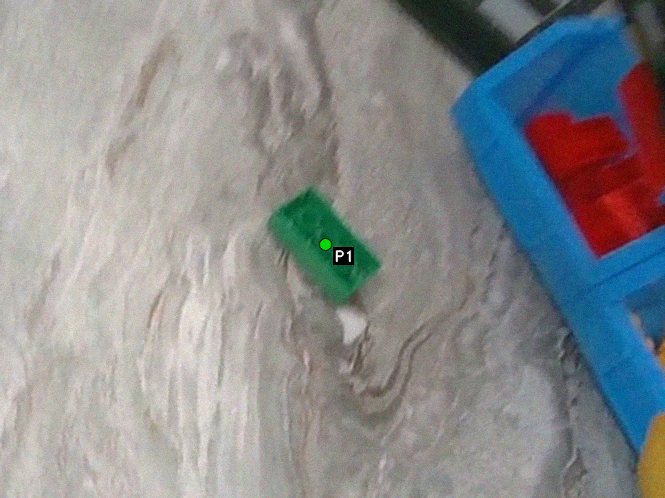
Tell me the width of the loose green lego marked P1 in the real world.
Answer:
1.5 inches
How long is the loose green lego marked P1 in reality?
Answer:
2.6 inches
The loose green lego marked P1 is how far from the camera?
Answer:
16.5 inches
